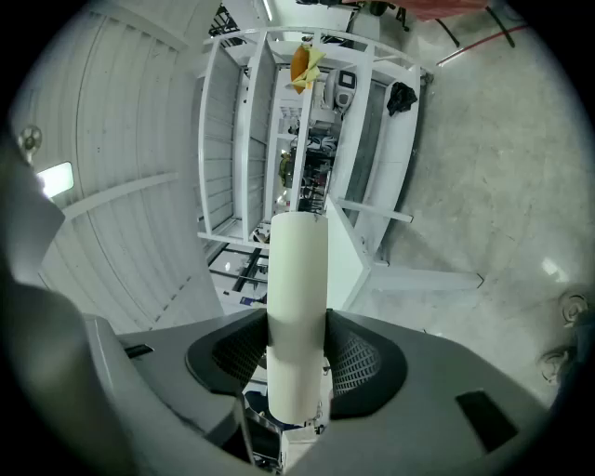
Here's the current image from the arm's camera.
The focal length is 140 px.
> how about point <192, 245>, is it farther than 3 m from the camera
No.
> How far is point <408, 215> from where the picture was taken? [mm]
985 mm.
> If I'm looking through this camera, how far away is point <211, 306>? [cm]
279.7 cm.
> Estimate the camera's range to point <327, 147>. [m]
3.111 m.
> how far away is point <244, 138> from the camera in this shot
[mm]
857 mm.
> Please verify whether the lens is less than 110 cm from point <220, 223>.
No.
